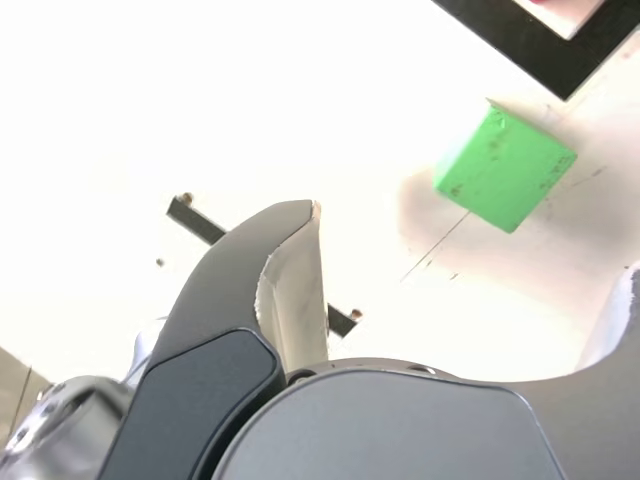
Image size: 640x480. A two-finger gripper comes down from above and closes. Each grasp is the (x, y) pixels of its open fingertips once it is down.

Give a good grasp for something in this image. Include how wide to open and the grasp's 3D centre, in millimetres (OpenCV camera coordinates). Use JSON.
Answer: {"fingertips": [[442, 220], [562, 78]], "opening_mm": 81, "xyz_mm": [85, -39, 184]}

